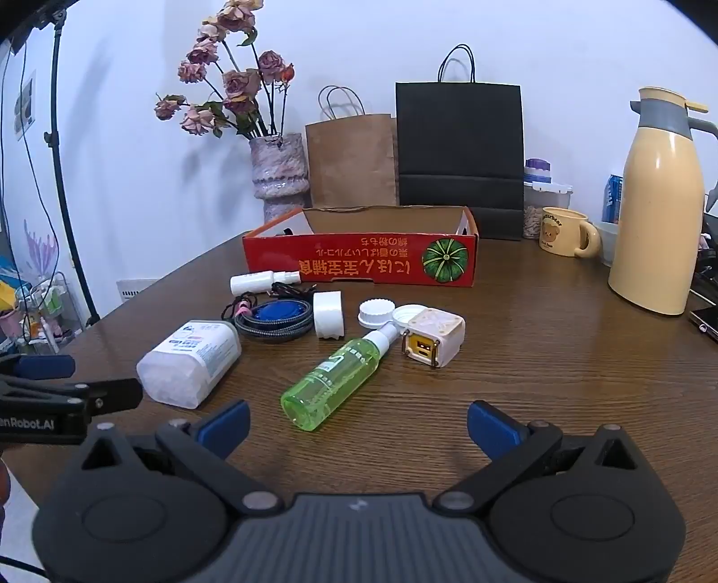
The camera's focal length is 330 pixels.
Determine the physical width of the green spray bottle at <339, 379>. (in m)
0.032 m.
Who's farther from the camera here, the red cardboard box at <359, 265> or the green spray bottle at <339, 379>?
The red cardboard box.
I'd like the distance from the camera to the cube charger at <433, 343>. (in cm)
26.8 cm.
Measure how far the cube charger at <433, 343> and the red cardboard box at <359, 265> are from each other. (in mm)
205 mm.
